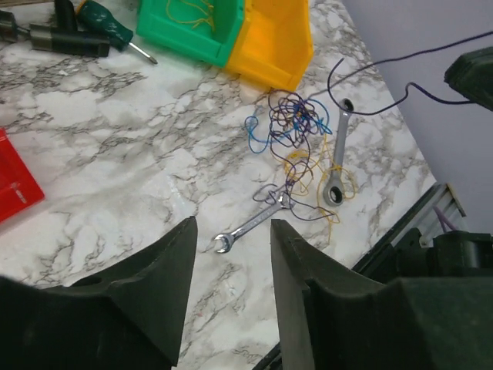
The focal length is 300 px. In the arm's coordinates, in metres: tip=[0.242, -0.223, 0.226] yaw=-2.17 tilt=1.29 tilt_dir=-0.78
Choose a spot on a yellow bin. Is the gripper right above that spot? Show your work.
Yellow bin: at (281, 46)
Where the gripper would land: (141, 267)
Error right in the picture ≈ 0.181 m
Error up in the picture ≈ 0.372 m
Picture right, in the arm's axes = (cos(yaw), sin(yaw)) = (cos(-2.17), sin(-2.17)) = (-0.564, -0.826)
Picture up, in the arm's axes = (-sin(yaw), cos(yaw)) = (0.826, -0.564)
Move = error right · picture right + error up · picture up = 0.181 · (-0.564, -0.826) + 0.372 · (0.826, -0.564) = (0.205, -0.359) m
New position = tip + move = (0.242, -0.223) + (0.205, -0.359) = (0.447, -0.582) m
Distance to move = √(0.205² + (-0.359)²) = 0.413 m
Lined up (within 0.02 m)? 0.413 ≥ 0.02, so no
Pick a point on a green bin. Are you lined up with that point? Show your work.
Green bin: at (181, 35)
Where the gripper would land: (141, 267)
Error right in the picture ≈ 0.005 m
Error up in the picture ≈ 0.280 m
Picture right, in the arm's axes = (cos(yaw), sin(yaw)) = (cos(-2.17), sin(-2.17)) = (-0.564, -0.826)
Picture up, in the arm's axes = (-sin(yaw), cos(yaw)) = (0.826, -0.564)
Move = error right · picture right + error up · picture up = 0.005 · (-0.564, -0.826) + 0.280 · (0.826, -0.564) = (0.228, -0.162) m
New position = tip + move = (0.242, -0.223) + (0.228, -0.162) = (0.470, -0.385) m
Distance to move = √(0.228² + (-0.162)²) = 0.280 m
Lined up (within 0.02 m)? 0.280 ≥ 0.02, so no
